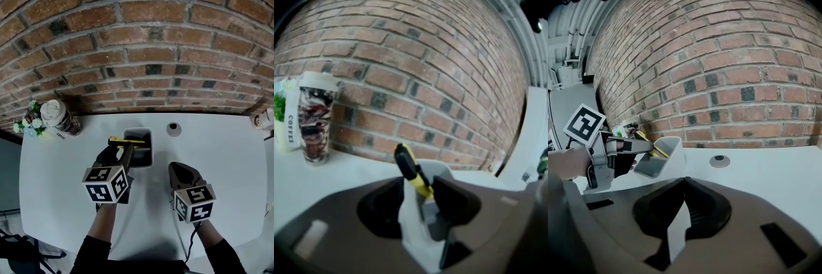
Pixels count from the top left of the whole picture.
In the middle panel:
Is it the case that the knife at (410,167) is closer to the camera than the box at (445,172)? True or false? true
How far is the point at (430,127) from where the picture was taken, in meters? 0.246m
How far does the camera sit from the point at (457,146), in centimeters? 30.1cm
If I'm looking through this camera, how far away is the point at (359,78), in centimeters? 16.0cm
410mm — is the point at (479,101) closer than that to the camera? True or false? true
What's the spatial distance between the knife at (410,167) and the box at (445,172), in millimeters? 121mm
